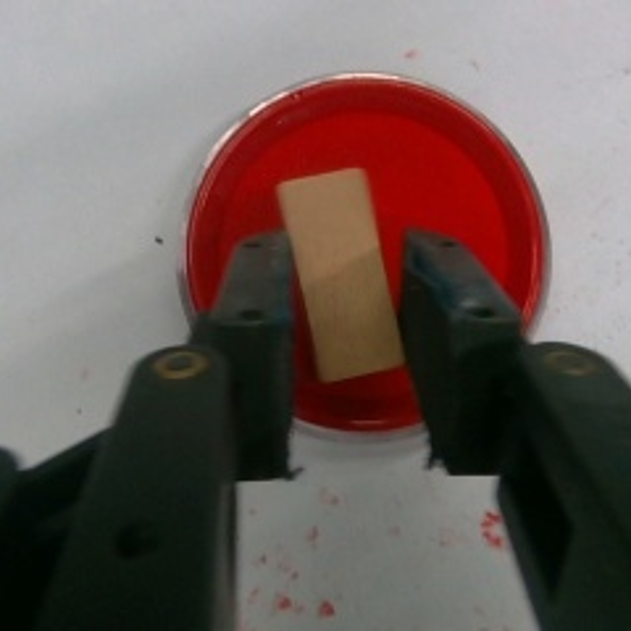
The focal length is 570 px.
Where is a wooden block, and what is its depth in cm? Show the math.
Location: (324, 201)
Edge pixels: (319, 176), (363, 374)
Size in the image = sqrt((363 - 319)**2 + (374 - 176)**2) = 203 px
Actual size ~ 3.6 cm
Distance from the camera = focal length * actual size / size in the image = 570 * 3.6 / 203 = 10.1 cm
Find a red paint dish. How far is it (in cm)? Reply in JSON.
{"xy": [372, 122], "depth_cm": 12.3}
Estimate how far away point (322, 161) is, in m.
0.122
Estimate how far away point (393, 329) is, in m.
0.103
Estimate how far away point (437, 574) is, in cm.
13.1
